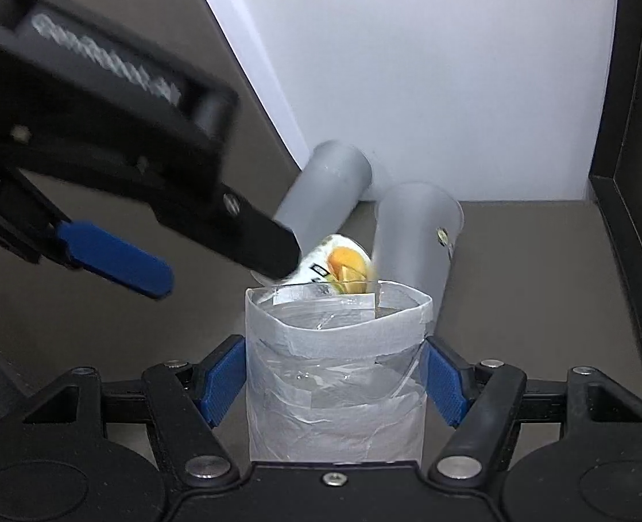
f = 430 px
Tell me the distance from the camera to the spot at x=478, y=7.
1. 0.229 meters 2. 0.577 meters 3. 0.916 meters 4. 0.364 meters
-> 4.
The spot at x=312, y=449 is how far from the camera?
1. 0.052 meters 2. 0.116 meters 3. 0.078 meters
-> 2.
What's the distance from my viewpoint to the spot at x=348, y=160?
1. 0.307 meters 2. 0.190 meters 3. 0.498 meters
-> 3.
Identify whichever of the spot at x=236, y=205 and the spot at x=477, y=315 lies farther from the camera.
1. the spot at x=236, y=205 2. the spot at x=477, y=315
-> 2.
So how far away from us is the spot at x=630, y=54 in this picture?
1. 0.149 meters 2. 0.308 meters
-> 2.
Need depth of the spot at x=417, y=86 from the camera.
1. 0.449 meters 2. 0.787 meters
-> 1.
